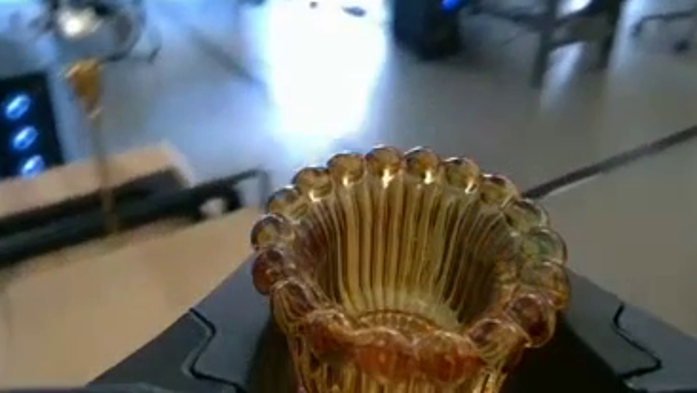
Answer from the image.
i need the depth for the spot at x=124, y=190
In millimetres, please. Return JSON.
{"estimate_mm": 757}

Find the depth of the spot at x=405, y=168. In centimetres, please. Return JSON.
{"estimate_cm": 9.6}

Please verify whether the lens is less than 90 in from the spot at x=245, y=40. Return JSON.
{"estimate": false}

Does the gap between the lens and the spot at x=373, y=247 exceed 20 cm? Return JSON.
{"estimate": false}

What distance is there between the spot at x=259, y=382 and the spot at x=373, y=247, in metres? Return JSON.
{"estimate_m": 0.037}

